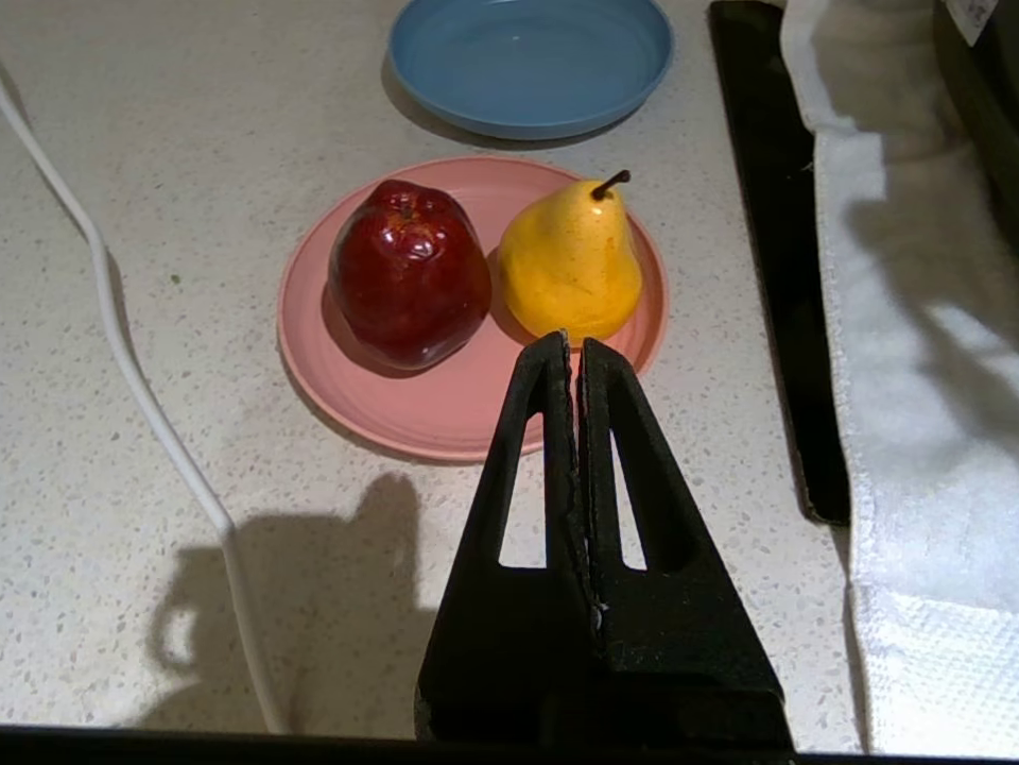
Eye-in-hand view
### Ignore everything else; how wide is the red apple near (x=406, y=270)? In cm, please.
Around 7.4 centimeters, I'd say.

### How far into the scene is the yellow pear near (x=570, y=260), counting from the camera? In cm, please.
The yellow pear near (x=570, y=260) sits about 30.3 centimeters away.

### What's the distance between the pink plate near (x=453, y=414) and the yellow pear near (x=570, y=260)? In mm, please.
Best guess: 86 millimeters.

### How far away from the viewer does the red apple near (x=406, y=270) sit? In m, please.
I'd say 0.283 meters.

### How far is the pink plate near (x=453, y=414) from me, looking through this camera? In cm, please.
Approximately 31.3 centimeters.

